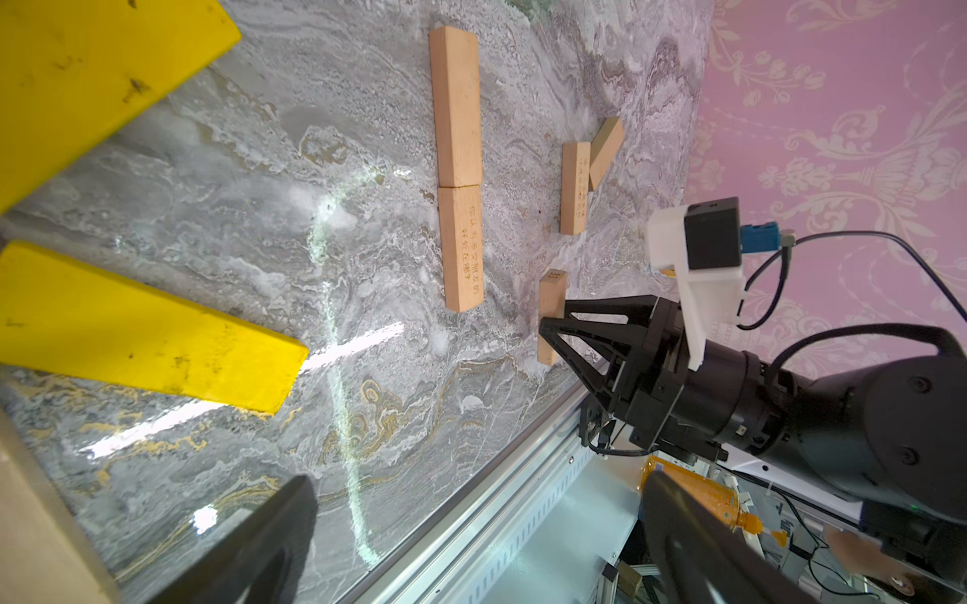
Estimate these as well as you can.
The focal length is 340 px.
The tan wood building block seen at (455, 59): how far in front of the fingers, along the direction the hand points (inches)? 6 in
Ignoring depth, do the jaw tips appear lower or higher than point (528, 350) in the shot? lower
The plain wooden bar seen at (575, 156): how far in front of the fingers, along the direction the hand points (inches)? 10 in
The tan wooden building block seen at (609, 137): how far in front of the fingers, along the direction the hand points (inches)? 12 in
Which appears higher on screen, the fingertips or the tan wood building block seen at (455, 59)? the tan wood building block seen at (455, 59)
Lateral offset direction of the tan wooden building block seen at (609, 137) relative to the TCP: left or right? right
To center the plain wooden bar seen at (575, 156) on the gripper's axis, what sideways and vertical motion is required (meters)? right 0.08 m and up 0.06 m
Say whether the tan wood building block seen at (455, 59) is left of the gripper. yes
